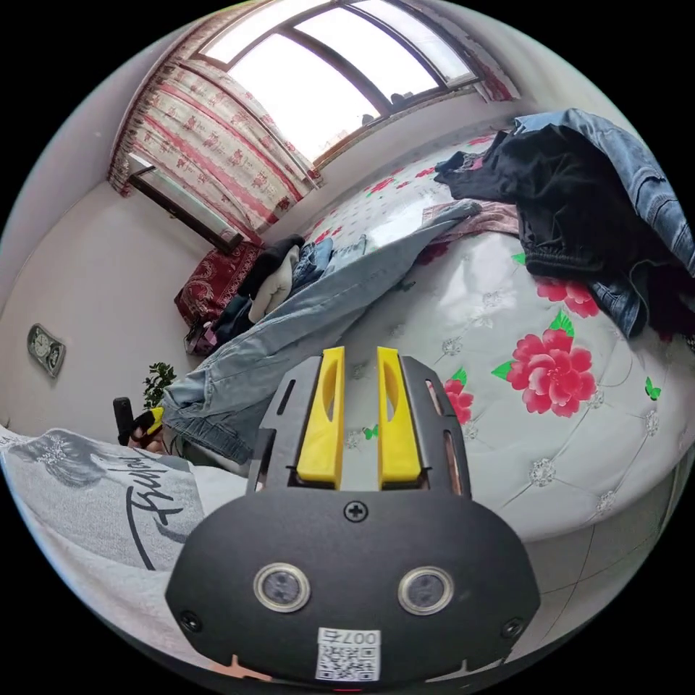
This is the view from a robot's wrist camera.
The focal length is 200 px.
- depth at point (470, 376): 0.9 feet
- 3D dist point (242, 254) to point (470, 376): 7.5 feet
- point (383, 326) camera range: 1.5 feet
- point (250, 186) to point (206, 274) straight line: 3.1 feet
